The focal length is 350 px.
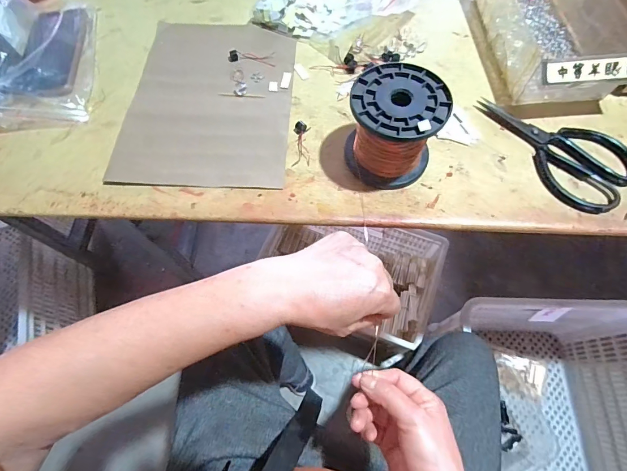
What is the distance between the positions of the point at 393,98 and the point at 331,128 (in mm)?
110

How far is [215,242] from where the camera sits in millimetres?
1169

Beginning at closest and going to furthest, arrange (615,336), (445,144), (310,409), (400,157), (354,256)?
1. (354,256)
2. (400,157)
3. (445,144)
4. (310,409)
5. (615,336)

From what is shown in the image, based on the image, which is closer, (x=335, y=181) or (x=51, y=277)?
(x=335, y=181)

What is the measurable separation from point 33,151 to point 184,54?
0.232 meters

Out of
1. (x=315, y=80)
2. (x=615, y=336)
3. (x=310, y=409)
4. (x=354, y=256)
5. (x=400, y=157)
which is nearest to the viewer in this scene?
(x=354, y=256)

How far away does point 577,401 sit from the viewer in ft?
3.152

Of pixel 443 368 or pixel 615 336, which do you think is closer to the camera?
pixel 443 368

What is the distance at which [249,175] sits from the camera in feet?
1.345

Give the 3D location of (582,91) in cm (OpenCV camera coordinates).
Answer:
(33.8, -18.0, 44.2)

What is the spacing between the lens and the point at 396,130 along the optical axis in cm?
32.8

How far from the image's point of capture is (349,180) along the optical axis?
40.4cm

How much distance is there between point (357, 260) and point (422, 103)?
0.170 m

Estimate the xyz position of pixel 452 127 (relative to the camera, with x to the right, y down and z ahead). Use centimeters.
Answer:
(17.2, -13.3, 43.4)

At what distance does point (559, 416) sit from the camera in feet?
3.150

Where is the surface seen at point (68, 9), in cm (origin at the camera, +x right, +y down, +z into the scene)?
(-35.7, -32.9, 51.4)

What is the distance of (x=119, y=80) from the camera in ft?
1.593

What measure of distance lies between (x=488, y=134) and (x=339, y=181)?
19.4cm

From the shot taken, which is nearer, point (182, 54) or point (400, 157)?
point (400, 157)

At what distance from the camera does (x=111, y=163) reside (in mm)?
414

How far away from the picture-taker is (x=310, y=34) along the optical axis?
51.0cm

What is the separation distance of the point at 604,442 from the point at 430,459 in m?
0.938

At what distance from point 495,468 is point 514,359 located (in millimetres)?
577
